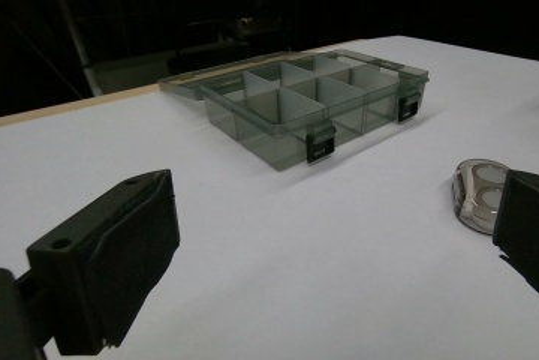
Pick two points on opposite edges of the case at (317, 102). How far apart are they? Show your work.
Actual size ≈ 21.6 cm
Endpoints: (215, 125), (427, 78)
Size in the image = √((427 - 215)² + (125 - 78)²) = 217 px
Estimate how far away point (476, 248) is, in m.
0.190
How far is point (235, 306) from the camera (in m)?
0.158
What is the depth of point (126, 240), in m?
0.069
